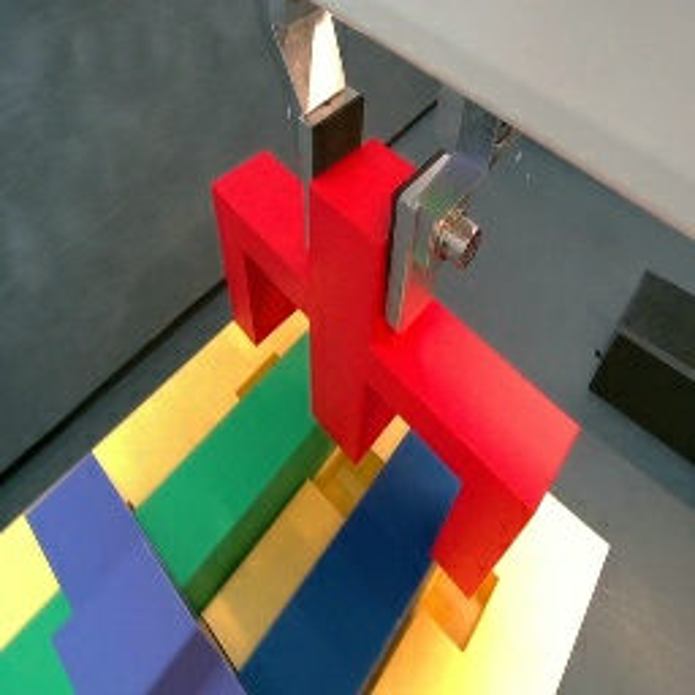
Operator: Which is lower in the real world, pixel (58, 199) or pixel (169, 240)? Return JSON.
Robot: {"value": "pixel (169, 240)"}
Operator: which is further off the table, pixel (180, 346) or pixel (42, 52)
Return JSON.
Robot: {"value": "pixel (42, 52)"}
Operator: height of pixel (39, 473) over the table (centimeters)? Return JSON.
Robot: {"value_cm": 0.0}
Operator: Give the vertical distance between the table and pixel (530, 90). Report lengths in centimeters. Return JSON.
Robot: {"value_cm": 22.8}
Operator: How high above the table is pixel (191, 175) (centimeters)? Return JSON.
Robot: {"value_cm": 6.1}
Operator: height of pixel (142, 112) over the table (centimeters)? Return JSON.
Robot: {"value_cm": 9.8}
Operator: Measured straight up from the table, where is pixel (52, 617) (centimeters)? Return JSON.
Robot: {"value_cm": 8.4}
